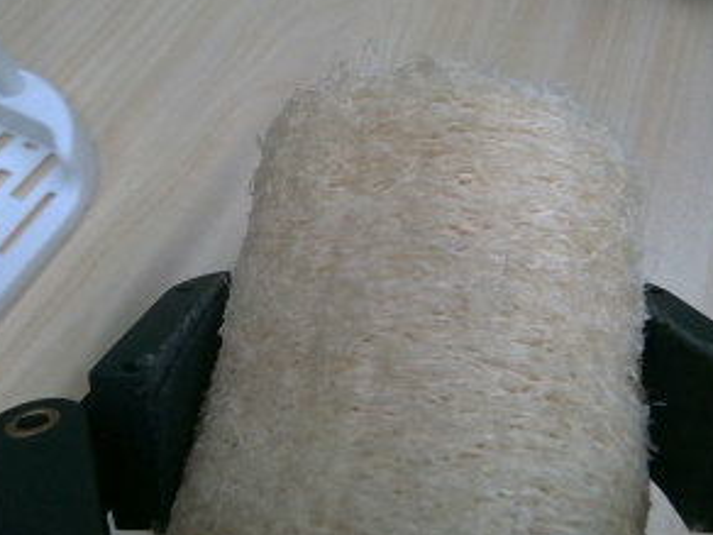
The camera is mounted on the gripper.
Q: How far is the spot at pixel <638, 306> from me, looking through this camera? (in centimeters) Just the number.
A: 7.3
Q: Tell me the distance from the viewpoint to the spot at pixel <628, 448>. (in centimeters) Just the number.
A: 6.2
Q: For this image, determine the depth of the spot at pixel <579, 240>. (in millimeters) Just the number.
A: 67
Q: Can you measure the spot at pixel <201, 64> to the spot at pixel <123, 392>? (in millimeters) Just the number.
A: 145
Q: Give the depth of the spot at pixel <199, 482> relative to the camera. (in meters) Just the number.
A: 0.064
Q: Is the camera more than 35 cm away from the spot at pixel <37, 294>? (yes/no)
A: no
